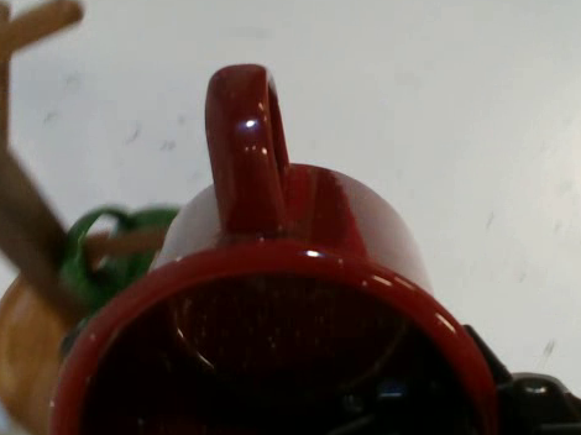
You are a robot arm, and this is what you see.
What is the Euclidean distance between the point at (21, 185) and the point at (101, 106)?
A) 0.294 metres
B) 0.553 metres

A

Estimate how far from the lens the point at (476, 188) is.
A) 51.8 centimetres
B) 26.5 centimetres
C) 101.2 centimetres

A

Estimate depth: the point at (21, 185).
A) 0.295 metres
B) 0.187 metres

A

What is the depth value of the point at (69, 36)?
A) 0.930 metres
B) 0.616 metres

B

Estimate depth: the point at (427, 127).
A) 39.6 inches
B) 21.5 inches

B

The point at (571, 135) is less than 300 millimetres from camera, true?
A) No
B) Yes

A

